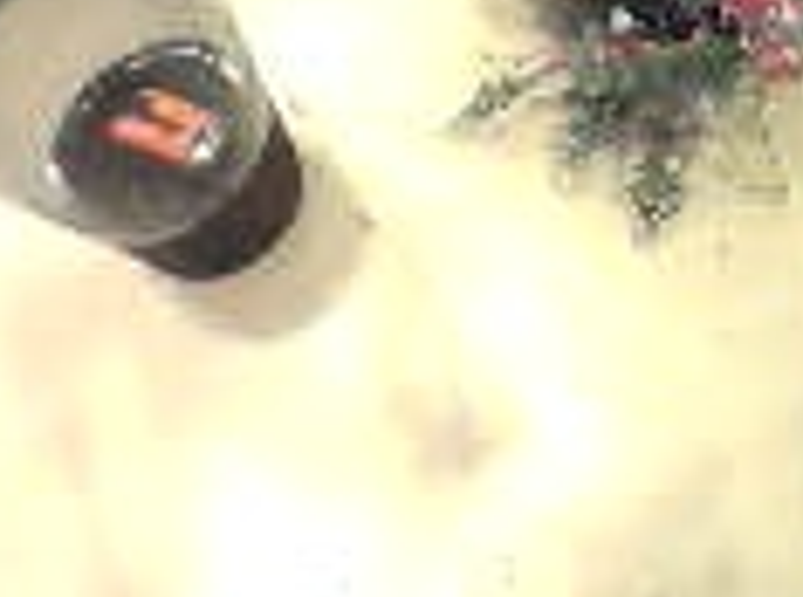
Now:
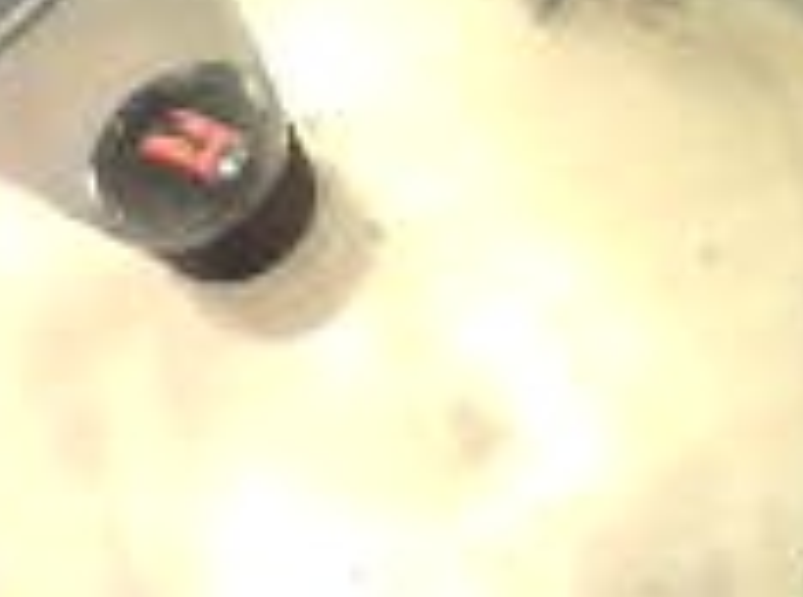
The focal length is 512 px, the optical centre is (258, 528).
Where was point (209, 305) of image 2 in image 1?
[191, 303]
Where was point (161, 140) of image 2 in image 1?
[130, 124]
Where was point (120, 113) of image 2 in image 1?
[85, 95]
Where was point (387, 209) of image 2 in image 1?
[380, 201]
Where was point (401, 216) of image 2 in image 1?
[394, 209]
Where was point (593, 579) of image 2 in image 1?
[594, 589]
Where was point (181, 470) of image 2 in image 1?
[164, 475]
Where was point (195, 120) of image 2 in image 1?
[165, 101]
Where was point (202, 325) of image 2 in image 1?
[185, 325]
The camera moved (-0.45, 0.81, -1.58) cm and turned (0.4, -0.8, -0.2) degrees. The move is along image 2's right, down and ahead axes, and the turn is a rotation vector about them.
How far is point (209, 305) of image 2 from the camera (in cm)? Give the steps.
Same point in image 1: (191, 303)
Lens distortion: too large to triangulate
Depth ≈ 33.4 cm
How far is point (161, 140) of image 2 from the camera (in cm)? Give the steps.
Same point in image 1: (130, 124)
Lens distortion: too large to triangulate
Depth ≈ 15.5 cm
